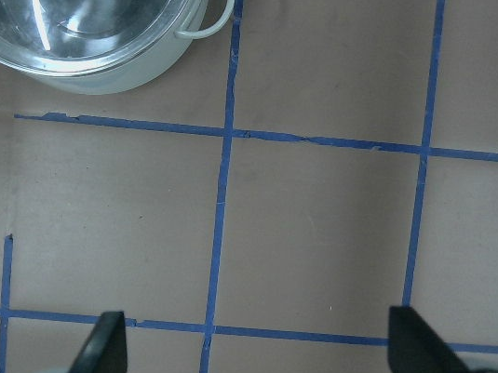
The lid at (56, 7) sits 38.7 centimeters from the gripper's fingertips.
